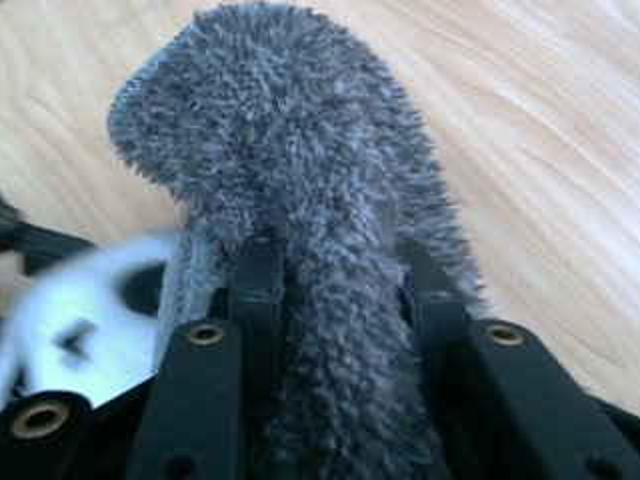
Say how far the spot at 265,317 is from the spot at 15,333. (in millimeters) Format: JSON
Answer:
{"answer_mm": 87}
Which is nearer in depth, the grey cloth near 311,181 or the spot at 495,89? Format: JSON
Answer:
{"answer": "grey cloth near 311,181"}
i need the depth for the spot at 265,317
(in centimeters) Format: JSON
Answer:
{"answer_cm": 7.2}
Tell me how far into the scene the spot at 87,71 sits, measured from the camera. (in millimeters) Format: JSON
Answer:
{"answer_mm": 266}
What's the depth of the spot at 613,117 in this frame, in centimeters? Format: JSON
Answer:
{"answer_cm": 24.9}
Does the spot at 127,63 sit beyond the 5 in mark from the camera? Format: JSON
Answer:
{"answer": true}
